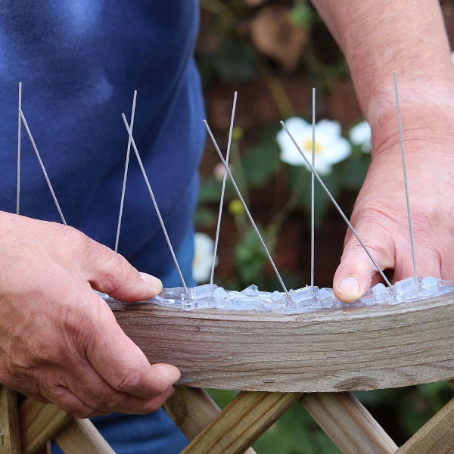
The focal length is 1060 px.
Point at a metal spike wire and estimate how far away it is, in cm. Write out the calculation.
Pixel: (405, 175)
Endpoints: (394, 73), (415, 277)
Size in the image = sqrt((415 - 394)**2 + (277 - 73)**2) = 205 px
True size ~ 9.5 cm
Distance from the camera = focal length * true size / size in the image = 1060 * 9.5 / 205 = 49.1 cm
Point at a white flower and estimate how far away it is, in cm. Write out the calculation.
Pixel: (323, 144)
Endpoints: (276, 138), (350, 150)
Size in the image = sqrt((350 - 276)**2 + (150 - 138)**2) = 75 px
True size ~ 7.0 cm
Distance from the camera = focal length * true size / size in the image = 1060 * 7.0 / 75 = 98.9 cm
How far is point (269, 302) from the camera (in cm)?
49.9
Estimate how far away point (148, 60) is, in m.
0.642
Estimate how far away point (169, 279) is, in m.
0.721
